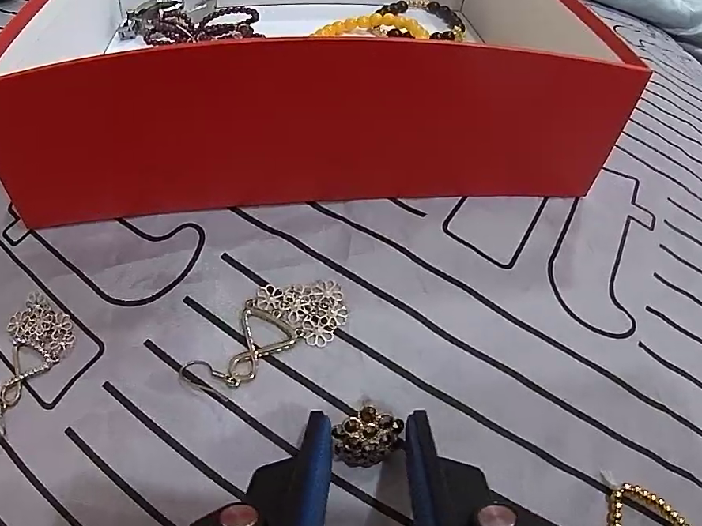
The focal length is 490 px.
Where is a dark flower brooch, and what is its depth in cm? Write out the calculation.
Position in the image: (364, 435)
Edge pixels: (351, 415), (384, 459)
Apparent size = √((384 - 351)² + (459 - 415)²) = 55 px
Real size ≈ 1.5 cm
Depth = focal length × real size / apparent size = 490 × 1.5 / 55 = 13.4 cm
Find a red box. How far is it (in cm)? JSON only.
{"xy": [303, 133], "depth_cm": 14.2}
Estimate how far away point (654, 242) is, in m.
0.184
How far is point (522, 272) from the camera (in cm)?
16.7
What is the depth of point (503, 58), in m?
0.127
